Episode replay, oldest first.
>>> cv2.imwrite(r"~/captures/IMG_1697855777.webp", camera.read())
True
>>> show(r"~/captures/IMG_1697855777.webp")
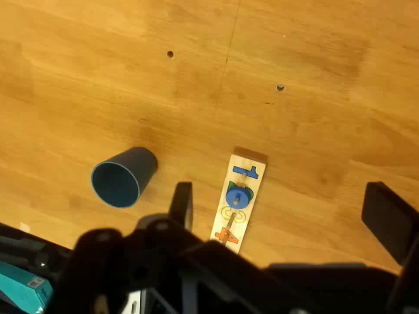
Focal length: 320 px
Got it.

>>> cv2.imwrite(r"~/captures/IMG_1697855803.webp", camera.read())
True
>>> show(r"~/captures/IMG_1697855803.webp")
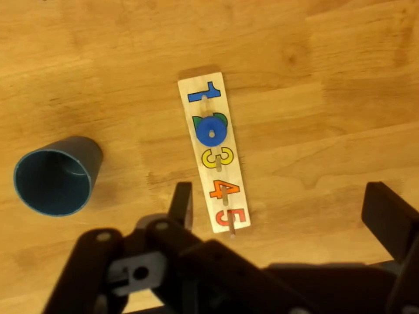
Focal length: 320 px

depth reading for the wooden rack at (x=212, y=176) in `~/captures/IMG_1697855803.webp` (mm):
411
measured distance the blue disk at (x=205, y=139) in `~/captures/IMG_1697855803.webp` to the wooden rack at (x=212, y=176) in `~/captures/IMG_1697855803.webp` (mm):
54
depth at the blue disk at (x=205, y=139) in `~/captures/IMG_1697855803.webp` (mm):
384
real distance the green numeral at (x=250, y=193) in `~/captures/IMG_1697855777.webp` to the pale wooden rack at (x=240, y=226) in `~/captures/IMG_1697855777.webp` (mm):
68
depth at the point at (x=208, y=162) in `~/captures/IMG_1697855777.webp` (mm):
499
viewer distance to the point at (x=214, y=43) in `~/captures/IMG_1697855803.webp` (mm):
365
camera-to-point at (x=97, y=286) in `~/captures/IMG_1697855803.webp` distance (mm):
85
